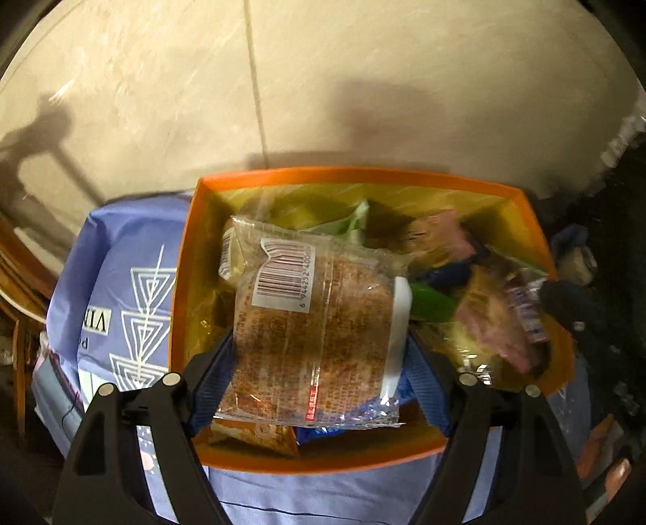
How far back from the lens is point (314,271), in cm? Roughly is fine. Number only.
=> 10
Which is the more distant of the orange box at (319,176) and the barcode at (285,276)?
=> orange box
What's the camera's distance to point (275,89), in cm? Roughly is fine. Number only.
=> 18
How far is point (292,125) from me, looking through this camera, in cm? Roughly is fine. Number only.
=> 23
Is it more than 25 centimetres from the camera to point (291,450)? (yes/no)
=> No
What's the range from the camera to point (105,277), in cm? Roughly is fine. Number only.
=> 26
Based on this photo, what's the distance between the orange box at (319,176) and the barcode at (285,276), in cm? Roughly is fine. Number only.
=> 13
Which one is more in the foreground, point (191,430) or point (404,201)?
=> point (191,430)
